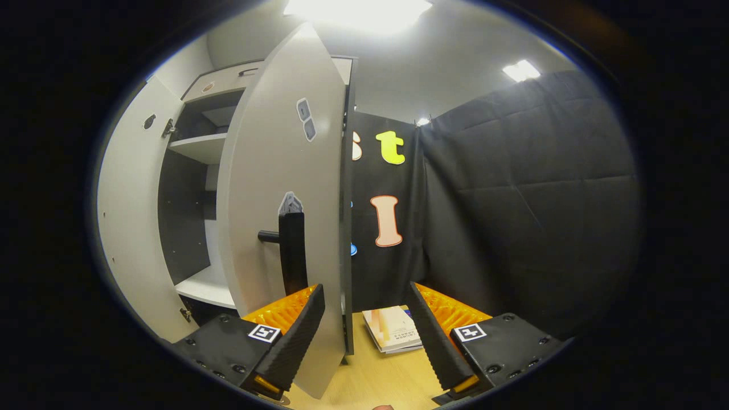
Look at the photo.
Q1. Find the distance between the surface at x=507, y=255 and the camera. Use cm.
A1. 57.4 cm.

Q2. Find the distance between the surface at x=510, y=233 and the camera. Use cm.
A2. 57.3 cm.

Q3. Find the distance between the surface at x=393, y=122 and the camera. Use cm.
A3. 111.9 cm.

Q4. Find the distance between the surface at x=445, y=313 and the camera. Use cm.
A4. 9.0 cm.

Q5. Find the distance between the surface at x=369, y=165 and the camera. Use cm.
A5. 96.1 cm.

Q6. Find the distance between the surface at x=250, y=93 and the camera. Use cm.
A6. 9.6 cm.

